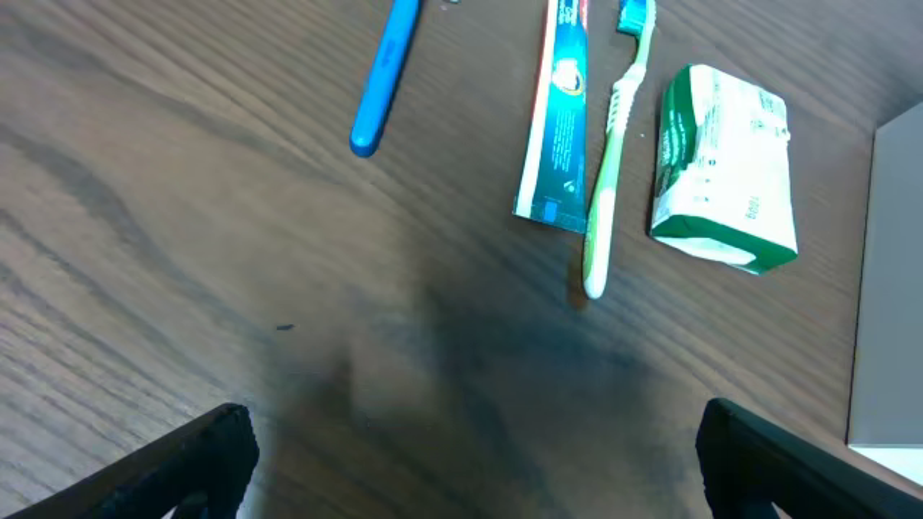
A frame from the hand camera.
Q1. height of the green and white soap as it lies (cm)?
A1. Its top is 3.2 cm up.

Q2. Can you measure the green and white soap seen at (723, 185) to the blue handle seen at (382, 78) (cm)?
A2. 14.9 cm

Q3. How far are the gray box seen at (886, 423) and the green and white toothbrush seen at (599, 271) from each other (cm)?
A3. Approximately 12.1 cm.

